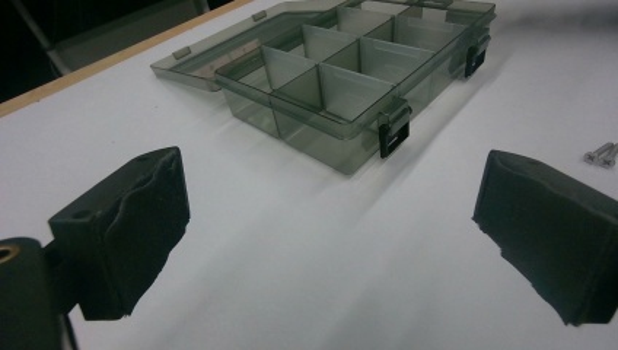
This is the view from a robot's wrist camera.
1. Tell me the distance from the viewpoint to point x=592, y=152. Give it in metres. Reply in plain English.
The distance between the lens and point x=592, y=152 is 0.187 m.
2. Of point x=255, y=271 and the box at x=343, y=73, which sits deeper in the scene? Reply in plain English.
When point x=255, y=271 and the box at x=343, y=73 are compared by camera distance, the farther is the box at x=343, y=73.
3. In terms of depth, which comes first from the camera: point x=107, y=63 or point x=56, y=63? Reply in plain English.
Out of point x=107, y=63 and point x=56, y=63, closest to the camera is point x=107, y=63.
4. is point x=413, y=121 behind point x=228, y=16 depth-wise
no
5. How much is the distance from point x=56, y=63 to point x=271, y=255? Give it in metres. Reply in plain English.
The Euclidean distance from point x=56, y=63 to point x=271, y=255 measures 1.608 m.
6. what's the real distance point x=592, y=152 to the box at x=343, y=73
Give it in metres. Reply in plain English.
The real-world distance between point x=592, y=152 and the box at x=343, y=73 is approximately 0.158 m.
